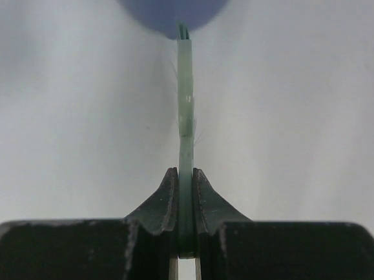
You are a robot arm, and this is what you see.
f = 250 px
range to the surface at (161, 170): 43.2 cm
depth reading for the surface at (171, 133): 43.4 cm
the surface at (282, 107) z-depth: 42.5 cm
distance from the surface at (171, 133) to the surface at (9, 56): 33.0 cm
